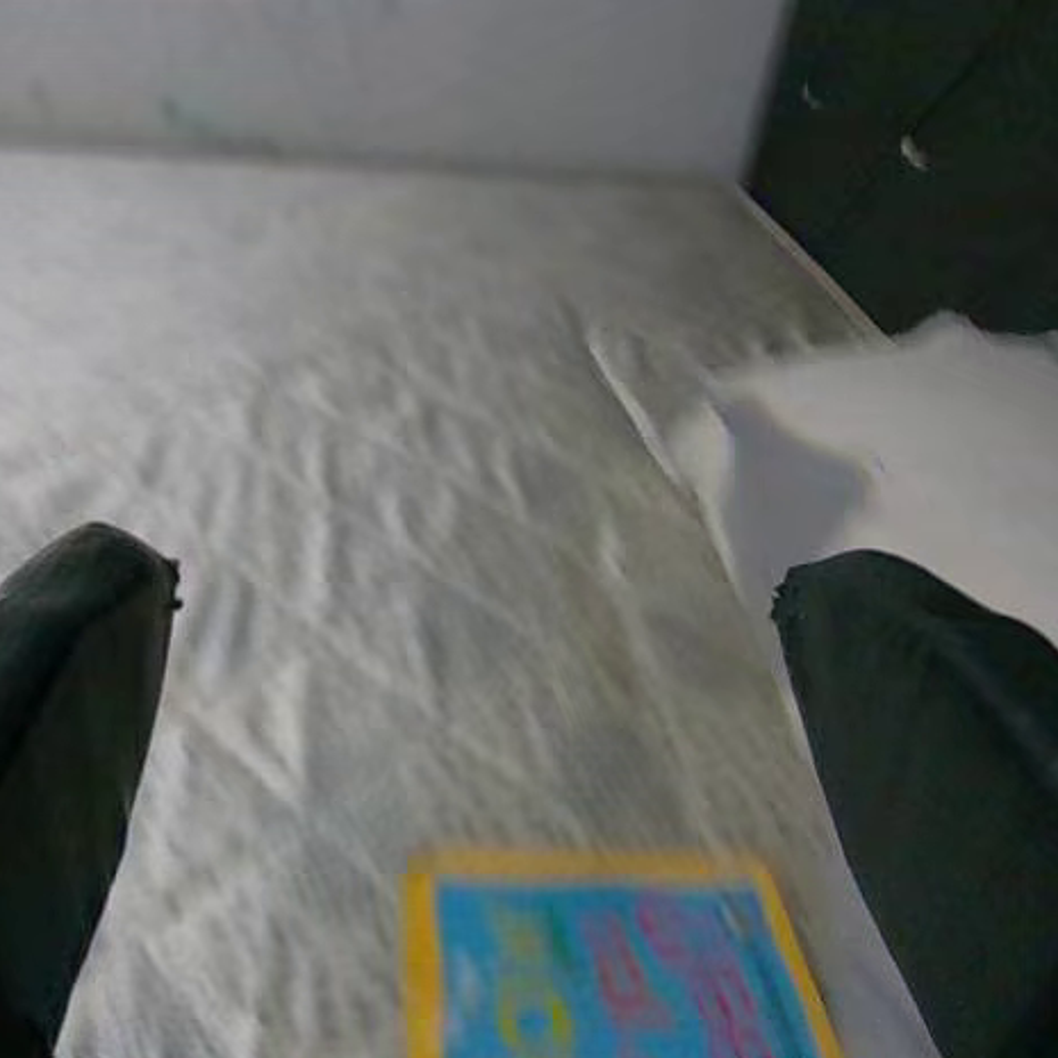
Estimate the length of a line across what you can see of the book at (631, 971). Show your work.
Actual size ~ 18.6 cm
Opposite edges: (406, 971), (808, 971)
Size in pixels = 808 - 406 = 402 px
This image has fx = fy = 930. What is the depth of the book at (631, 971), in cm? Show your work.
Distance from the camera = focal length * actual size / size in pixels = 930 * 18.6 / 402 = 43.0 cm
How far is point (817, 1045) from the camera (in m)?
0.40
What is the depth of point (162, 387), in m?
0.80
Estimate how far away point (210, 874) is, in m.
0.44
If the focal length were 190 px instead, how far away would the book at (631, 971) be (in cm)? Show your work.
Distance from the camera = focal length * actual size / size in pixels = 190 * 18.6 / 402 = 8.8 cm
